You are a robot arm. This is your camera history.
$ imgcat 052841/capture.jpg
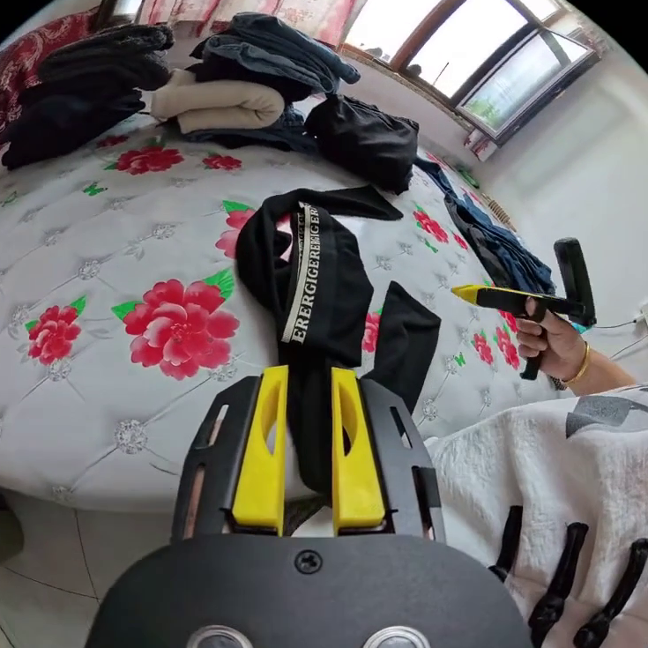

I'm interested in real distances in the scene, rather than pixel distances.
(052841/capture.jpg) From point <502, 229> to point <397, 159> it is 74.5 centimeters.
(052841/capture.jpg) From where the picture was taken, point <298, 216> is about 39.3 centimeters away.
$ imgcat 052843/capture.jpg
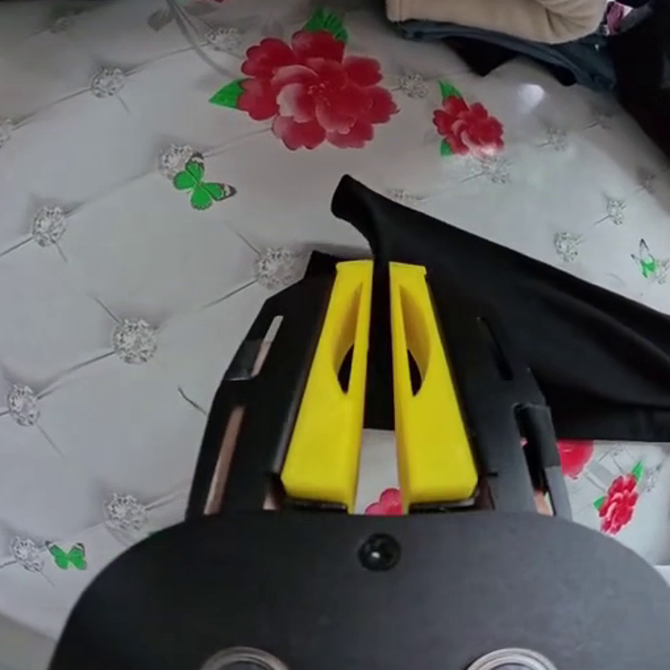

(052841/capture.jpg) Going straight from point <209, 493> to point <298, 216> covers 40.6 centimeters.
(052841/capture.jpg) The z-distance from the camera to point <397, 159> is 55.7 centimeters.
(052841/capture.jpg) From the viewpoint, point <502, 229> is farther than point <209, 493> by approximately 89.4 centimeters.
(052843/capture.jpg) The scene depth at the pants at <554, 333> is 31.6 centimeters.
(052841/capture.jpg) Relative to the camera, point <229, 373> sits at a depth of 24.2 centimeters.
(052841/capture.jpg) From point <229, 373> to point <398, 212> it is 58.5 centimeters.
